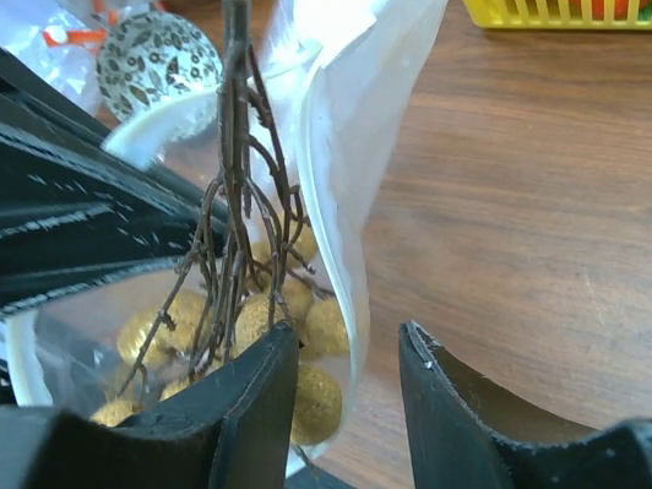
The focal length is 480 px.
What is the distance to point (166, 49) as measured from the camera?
0.506 metres

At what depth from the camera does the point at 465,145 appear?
1.245ft

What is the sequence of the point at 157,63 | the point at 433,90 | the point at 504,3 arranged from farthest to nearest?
the point at 157,63 > the point at 433,90 > the point at 504,3

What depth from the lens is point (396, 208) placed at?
392 millimetres

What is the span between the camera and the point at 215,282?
0.501 feet

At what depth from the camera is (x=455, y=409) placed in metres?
0.076

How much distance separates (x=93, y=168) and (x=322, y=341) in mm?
80

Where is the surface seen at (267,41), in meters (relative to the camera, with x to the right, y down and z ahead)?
(-0.059, -0.206, 0.503)

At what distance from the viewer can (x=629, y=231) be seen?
1.021 ft

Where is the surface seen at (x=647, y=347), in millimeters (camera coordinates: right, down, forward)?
(204, 65, 289)

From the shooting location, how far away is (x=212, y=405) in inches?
3.19

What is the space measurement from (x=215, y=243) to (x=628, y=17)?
33.0cm

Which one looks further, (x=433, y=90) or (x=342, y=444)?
(x=433, y=90)

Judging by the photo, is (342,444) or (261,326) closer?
(261,326)

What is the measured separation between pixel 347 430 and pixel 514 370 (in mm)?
133

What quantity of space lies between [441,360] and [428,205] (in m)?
0.288

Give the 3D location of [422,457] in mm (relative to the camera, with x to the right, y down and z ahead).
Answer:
(20, 44, 97)

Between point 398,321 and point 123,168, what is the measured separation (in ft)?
0.877

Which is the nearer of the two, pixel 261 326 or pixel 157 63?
pixel 261 326

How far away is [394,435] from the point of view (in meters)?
0.346

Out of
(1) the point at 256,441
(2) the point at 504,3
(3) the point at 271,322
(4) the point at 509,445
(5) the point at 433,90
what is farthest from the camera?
(5) the point at 433,90

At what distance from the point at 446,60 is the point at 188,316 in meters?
0.334

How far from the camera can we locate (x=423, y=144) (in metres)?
0.396
